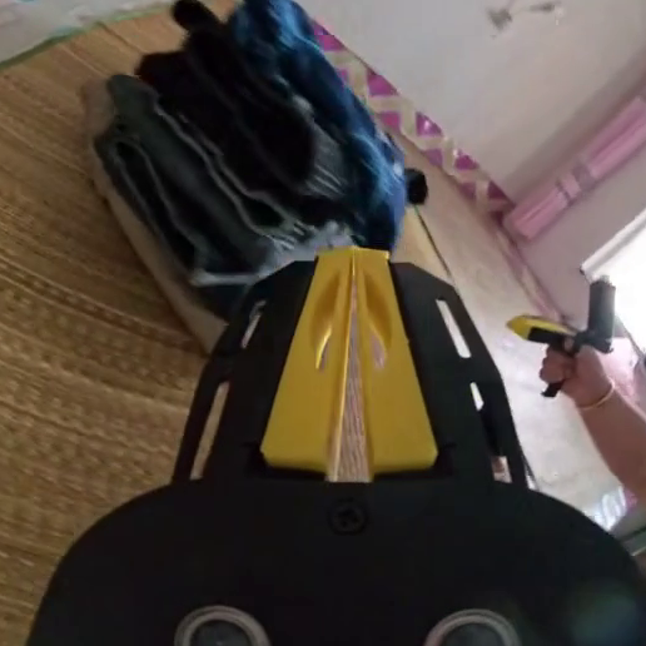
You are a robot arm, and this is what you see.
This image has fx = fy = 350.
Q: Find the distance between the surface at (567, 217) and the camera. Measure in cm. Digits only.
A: 205.2
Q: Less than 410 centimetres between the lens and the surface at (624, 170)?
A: Yes
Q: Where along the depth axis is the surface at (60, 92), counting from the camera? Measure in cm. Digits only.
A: 33.6
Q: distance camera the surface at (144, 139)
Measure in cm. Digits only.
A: 26.1
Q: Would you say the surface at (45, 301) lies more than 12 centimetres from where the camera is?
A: Yes
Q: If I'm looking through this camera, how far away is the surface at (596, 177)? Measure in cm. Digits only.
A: 182.5
